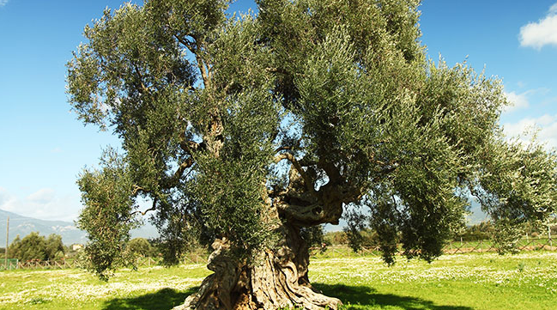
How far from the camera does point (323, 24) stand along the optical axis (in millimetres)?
20872

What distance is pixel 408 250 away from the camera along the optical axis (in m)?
22.7

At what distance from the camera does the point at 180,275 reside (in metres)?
45.8

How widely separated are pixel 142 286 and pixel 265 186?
76.5 ft

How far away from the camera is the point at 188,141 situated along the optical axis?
21.3 m

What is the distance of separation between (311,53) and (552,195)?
13.3 meters

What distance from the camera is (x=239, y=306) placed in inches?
789

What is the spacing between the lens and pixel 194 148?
21.2 metres

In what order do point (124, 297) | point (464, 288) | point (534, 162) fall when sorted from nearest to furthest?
point (534, 162) → point (464, 288) → point (124, 297)

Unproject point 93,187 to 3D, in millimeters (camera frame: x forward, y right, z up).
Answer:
(17426, -8079, -1414)

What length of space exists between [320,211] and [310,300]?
4552 mm

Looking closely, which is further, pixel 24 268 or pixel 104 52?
pixel 24 268

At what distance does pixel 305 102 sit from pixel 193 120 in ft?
19.3

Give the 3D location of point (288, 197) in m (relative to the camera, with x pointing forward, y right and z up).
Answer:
(22.53, 0.61, -2.43)

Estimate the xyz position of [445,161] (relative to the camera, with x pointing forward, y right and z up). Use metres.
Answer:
(16.28, 7.21, -0.26)

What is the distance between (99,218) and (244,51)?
10424mm

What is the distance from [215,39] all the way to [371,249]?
47.5 metres

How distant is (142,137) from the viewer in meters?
18.8

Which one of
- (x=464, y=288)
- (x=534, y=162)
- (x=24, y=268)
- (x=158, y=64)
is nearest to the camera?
(x=534, y=162)

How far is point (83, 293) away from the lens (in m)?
31.9

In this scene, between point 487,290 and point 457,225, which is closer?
point 457,225

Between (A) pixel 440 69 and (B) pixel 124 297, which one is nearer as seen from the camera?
(A) pixel 440 69

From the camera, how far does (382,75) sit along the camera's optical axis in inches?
736
